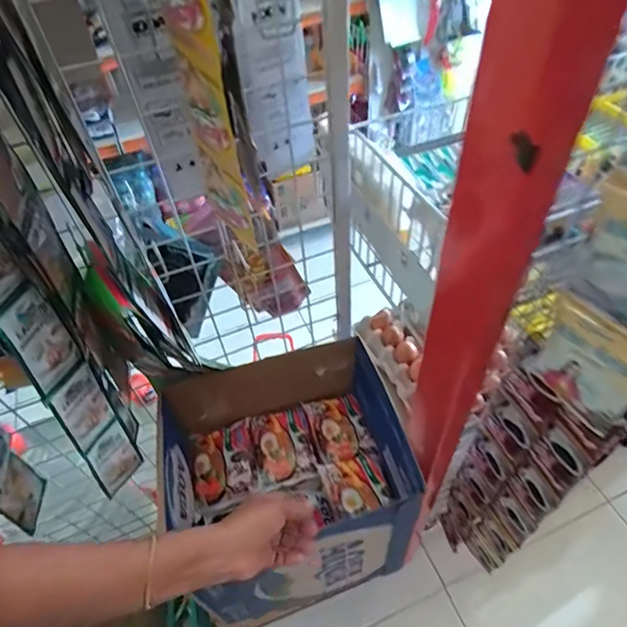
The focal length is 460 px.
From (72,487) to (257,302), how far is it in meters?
0.52

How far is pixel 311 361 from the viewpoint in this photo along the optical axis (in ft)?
2.45

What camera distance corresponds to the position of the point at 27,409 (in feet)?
2.19

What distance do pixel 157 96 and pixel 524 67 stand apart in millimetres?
349

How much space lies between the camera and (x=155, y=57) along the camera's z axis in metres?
0.42

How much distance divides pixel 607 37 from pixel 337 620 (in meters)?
1.25

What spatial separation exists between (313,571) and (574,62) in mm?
681

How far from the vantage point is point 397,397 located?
35.94 inches

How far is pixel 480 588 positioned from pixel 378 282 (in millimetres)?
1797

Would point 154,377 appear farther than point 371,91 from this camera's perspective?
No

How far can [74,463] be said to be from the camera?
80.7 centimetres

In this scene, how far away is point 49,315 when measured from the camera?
1.431ft

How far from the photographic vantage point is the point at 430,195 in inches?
22.38

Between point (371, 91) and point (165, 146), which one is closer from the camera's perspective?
point (165, 146)

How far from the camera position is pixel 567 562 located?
1.69 m

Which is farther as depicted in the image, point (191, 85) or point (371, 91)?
point (371, 91)

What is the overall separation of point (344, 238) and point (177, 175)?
0.25 m

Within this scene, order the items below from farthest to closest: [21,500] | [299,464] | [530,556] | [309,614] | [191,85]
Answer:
[530,556] > [309,614] > [299,464] > [21,500] > [191,85]

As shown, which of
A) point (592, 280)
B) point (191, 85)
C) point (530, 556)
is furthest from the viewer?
point (530, 556)

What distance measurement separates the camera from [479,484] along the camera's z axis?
2.515 feet

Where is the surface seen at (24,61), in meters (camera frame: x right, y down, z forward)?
(-0.189, -0.165, 0.298)

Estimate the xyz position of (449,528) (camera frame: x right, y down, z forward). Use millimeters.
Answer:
(290, 458, 971)

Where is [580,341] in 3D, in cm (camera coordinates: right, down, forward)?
(21.3, 2.2, 36.3)
